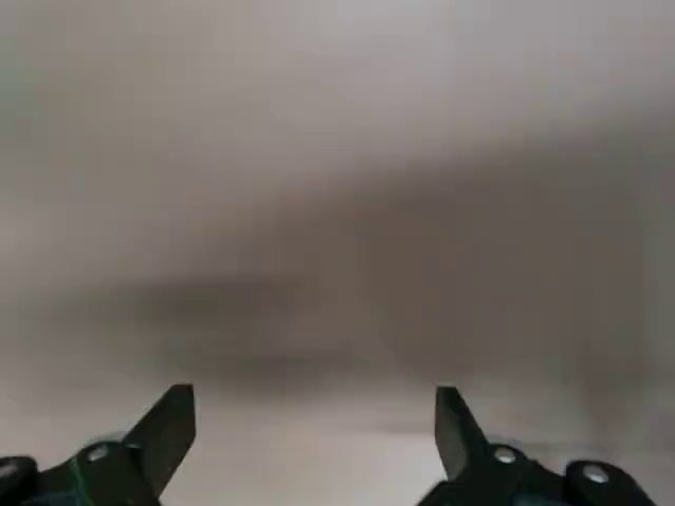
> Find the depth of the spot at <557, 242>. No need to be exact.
16 cm.
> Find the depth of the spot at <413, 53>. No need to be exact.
15 cm.
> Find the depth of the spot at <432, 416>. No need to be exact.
18 cm.
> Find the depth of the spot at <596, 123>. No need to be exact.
15 cm.
